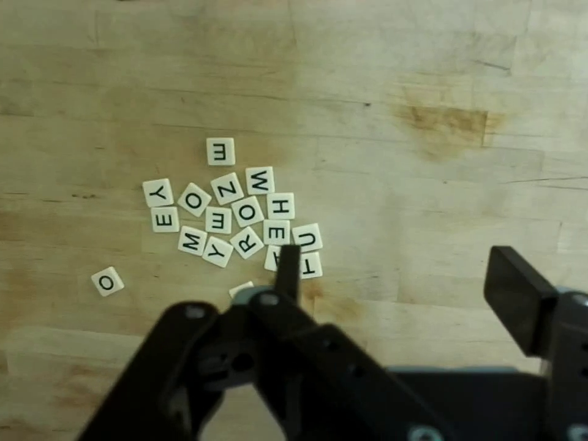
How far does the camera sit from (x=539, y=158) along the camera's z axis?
29.2 centimetres

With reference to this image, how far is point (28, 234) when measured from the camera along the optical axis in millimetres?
343

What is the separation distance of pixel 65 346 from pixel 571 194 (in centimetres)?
39.1

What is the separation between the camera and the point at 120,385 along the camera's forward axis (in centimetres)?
9.0

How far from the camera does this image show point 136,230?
0.33 m

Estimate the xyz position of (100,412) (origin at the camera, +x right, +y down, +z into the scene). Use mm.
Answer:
(-35, 35, 83)

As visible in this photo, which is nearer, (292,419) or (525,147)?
(292,419)

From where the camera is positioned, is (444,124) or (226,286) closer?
(444,124)

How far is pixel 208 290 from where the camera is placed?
1.112 feet

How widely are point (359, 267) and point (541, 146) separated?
5.74 inches

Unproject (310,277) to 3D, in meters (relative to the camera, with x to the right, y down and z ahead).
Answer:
(0.012, 0.041, 0.324)

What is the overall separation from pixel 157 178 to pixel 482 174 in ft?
0.74

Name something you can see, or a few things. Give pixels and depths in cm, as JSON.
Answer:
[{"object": "brown stain", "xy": [448, 123], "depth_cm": 29.3}]

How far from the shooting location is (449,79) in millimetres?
287

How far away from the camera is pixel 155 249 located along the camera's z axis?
1.100 feet

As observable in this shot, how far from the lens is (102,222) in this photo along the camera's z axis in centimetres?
33.4

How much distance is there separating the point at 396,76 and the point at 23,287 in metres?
0.32

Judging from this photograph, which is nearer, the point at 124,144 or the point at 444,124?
the point at 444,124
